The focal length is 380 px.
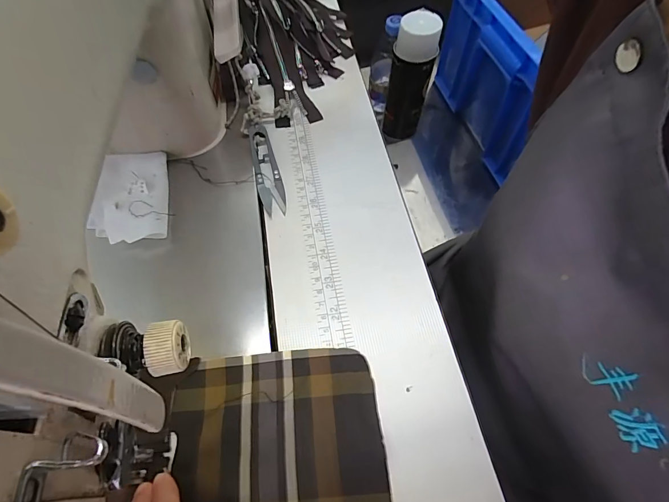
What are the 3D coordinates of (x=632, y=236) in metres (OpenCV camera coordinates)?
(0.133, -0.007, 0.186)

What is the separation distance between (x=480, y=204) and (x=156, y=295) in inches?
21.19

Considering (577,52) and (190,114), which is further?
(190,114)

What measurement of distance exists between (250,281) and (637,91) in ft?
0.94

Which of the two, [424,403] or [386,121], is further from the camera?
[386,121]

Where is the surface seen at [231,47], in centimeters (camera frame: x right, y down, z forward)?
(-8.9, -17.5, 32.0)

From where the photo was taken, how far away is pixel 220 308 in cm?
33.6

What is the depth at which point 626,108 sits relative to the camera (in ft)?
0.67

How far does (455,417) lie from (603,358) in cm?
9.1

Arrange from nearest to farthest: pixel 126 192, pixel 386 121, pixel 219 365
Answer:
1. pixel 219 365
2. pixel 126 192
3. pixel 386 121

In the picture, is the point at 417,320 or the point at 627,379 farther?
the point at 417,320

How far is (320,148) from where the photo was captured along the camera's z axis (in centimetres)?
36.2

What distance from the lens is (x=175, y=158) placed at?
35.0 cm

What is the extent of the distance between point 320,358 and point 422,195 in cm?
45.1

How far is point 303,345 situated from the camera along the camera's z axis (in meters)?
0.27

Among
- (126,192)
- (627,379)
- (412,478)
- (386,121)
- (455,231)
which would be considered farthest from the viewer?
(386,121)

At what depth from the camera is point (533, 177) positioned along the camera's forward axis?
9.90 inches

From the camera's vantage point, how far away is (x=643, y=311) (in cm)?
19.0

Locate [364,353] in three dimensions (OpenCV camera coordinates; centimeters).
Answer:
(2.0, 7.0, 26.5)

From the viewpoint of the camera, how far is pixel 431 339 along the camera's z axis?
0.889ft

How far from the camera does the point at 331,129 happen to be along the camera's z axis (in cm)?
37.6

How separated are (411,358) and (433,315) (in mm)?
36

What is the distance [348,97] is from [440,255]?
0.21m
